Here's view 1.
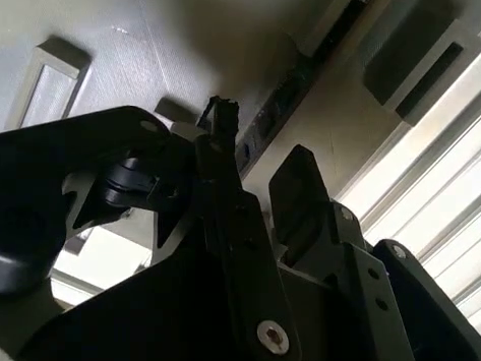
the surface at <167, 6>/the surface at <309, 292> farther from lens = The surface at <167, 6>
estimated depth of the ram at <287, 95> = 14.5 cm
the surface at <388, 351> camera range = 7.0 cm
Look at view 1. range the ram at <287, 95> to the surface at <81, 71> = 7.7 cm
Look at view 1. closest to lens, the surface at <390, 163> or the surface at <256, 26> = The surface at <256, 26>
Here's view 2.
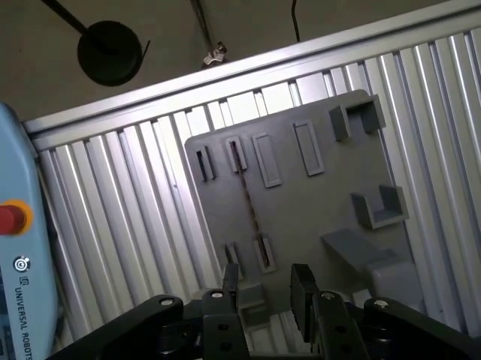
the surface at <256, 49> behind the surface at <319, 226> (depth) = 77.1 cm
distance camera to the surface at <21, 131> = 30.7 cm
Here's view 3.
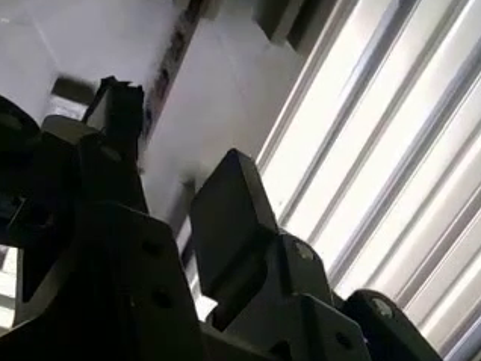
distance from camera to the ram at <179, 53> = 21.2 cm
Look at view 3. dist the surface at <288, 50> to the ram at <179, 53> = 4.6 cm
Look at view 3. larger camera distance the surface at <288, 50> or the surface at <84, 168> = The surface at <288, 50>
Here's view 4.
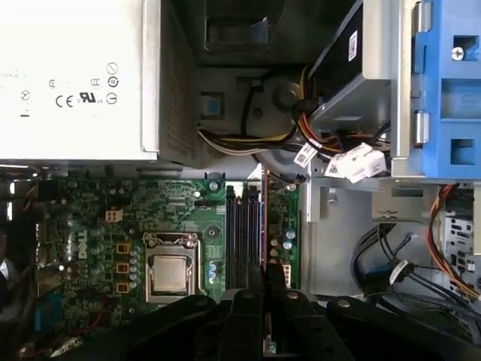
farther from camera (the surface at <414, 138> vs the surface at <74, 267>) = The surface at <74, 267>
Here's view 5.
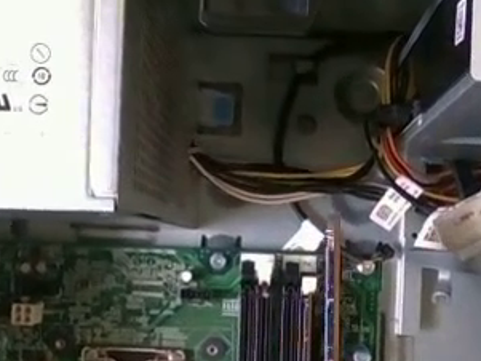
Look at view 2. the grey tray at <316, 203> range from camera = 32.4 cm
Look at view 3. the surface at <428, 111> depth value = 26.4 cm
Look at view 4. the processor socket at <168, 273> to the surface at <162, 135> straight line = 17.2 cm
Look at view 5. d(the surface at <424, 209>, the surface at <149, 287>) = 13.7 cm
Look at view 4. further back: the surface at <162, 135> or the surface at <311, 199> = The surface at <311, 199>
